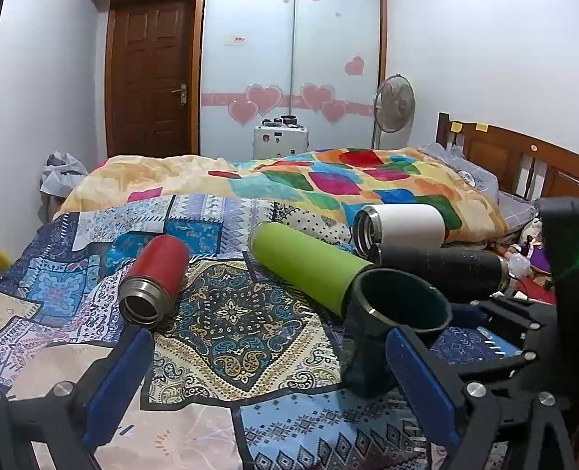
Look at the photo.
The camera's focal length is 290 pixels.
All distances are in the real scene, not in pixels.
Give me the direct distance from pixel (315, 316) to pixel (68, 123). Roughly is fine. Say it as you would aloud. two hundred thirty-three centimetres
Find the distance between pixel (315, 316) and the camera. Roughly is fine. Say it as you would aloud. twenty-nine centimetres
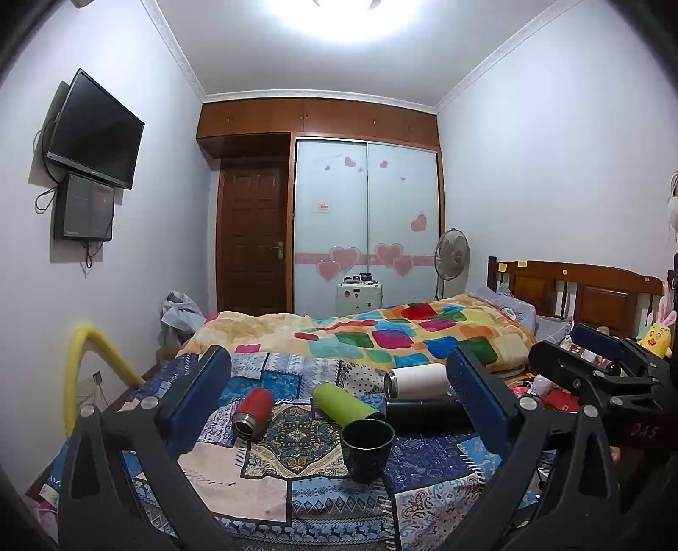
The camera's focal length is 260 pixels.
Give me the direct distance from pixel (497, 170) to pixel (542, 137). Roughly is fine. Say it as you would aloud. fifty-four centimetres
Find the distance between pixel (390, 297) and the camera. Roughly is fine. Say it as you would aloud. two hundred fifty centimetres
